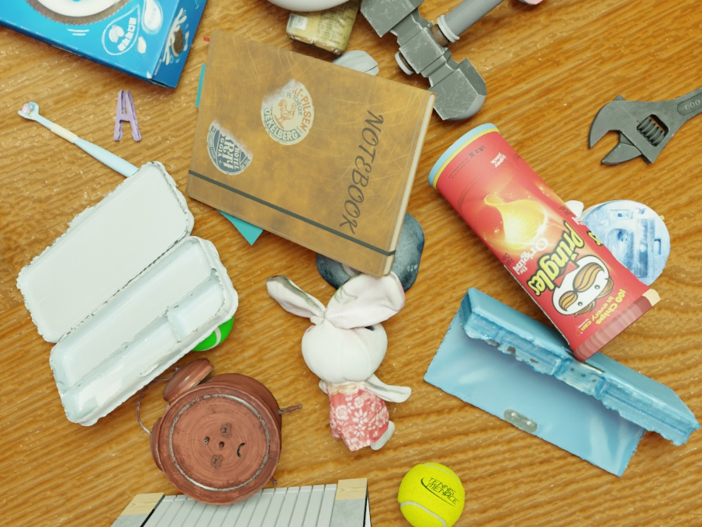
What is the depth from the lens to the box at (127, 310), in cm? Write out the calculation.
Edge pixels: (50, 368), (214, 246)
Physical span across the view ≈ 19.5 cm
Span in pixels = √((214 − 50)² + (368 − 246)²) = 204 px
Focal length ≈ 710 px
Depth = focal length × physical span ÷ span in pixels = 710 × 19.5 ÷ 204 = 67.9 cm
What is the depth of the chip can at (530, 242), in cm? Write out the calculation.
Edge pixels: (460, 137), (623, 331)
Physical span across the view ≈ 22.5 cm
Span in pixels = √((623 − 460)² + (331 − 137)²) = 253 px
Depth = focal length × physical span ÷ span in pixels = 710 × 22.5 ÷ 253 = 63.1 cm
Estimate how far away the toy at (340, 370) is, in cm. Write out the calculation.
Edge pixels: (359, 273), (359, 449)
Physical span across the view ≈ 16.9 cm
Span in pixels = 449 − 273 = 176 px
Depth = focal length × physical span ÷ span in pixels = 710 × 16.9 ÷ 176 = 68.2 cm
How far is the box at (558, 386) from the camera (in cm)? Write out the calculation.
Edge pixels: (448, 327), (682, 444)
Physical span across the view ≈ 25.1 cm
Span in pixels = √((682 − 448)² + (444 − 327)²) = 262 px
Depth = focal length × physical span ÷ span in pixels = 710 × 25.1 ÷ 262 = 68.0 cm
